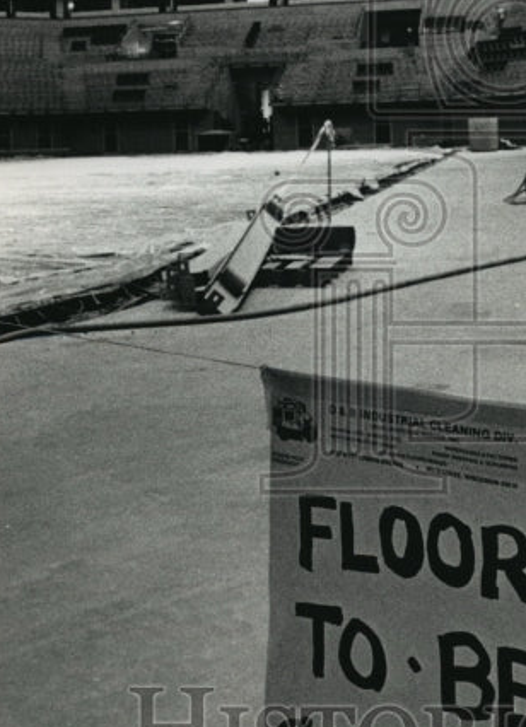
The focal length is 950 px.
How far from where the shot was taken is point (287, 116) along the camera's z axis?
98.9ft

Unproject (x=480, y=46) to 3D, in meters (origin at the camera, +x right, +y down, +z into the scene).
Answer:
(7.01, -10.18, 29.49)

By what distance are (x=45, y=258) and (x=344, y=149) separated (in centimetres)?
2095

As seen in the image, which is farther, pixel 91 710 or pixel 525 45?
pixel 525 45

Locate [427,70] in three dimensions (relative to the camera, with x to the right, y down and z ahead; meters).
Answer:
(5.23, -9.29, 29.21)

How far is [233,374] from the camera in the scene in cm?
349

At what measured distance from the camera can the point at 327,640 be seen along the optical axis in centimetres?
114

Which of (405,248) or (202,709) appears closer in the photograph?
(202,709)

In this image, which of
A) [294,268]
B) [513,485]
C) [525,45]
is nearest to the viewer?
[513,485]

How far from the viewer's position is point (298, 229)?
18.7 feet

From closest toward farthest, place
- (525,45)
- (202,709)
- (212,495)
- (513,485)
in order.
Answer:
(513,485)
(202,709)
(212,495)
(525,45)

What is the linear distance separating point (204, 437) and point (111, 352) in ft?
3.83

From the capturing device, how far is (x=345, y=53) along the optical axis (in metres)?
30.2

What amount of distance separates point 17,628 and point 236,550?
1.62 feet

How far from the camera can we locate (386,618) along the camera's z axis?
109 centimetres

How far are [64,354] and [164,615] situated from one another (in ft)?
7.06

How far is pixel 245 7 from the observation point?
32.3 m

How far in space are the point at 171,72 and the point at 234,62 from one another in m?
2.15

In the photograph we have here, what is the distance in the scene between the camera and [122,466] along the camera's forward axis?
2.69 m

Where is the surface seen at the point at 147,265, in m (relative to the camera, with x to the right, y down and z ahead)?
(-0.68, -0.59, 5.62)

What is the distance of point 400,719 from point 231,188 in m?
11.2

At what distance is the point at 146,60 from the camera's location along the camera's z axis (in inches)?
1241

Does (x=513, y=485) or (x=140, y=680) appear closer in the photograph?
(x=513, y=485)
